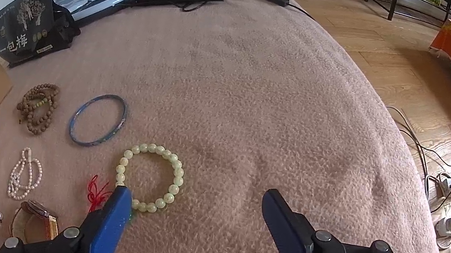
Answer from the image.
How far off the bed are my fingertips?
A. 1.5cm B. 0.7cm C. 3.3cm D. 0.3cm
C.
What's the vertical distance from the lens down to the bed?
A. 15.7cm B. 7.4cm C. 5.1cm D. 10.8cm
A.
